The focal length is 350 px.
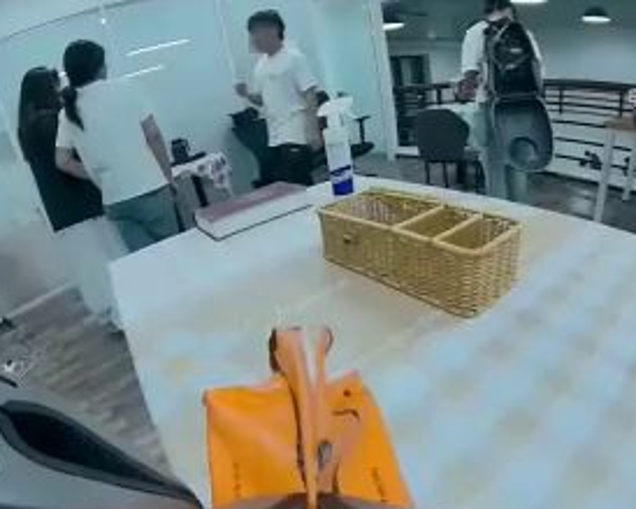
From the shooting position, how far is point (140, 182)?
1.554m

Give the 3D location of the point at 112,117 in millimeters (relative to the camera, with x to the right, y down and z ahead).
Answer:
(-898, -636, 1438)

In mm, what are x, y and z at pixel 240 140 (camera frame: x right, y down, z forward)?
(-791, -1183, 3606)

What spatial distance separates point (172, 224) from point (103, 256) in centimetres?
44.6

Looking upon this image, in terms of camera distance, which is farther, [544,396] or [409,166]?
[409,166]

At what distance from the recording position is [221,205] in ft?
2.997

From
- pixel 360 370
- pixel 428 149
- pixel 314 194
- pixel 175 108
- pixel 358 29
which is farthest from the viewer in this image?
pixel 358 29

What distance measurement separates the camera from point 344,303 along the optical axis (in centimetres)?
47.9

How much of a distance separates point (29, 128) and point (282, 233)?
1654 mm

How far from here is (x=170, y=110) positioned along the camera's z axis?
325.4 cm

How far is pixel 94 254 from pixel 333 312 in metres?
1.777

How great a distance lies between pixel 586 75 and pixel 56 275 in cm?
593.8

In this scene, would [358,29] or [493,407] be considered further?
[358,29]

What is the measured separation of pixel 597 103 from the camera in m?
3.034

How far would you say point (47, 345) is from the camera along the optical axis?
2.118 metres

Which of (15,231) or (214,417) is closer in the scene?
(214,417)

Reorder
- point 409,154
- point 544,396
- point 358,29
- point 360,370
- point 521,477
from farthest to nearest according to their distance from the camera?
point 409,154 → point 358,29 → point 360,370 → point 544,396 → point 521,477

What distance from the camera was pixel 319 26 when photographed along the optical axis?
3952mm

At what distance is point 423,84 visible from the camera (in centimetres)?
464.1

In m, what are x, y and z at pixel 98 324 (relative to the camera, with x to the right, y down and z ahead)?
(-1.566, 0.444, 2.237)

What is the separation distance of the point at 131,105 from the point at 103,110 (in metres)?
0.124

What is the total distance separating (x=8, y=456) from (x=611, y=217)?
3206 millimetres

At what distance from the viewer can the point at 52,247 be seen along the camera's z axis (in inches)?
116.63
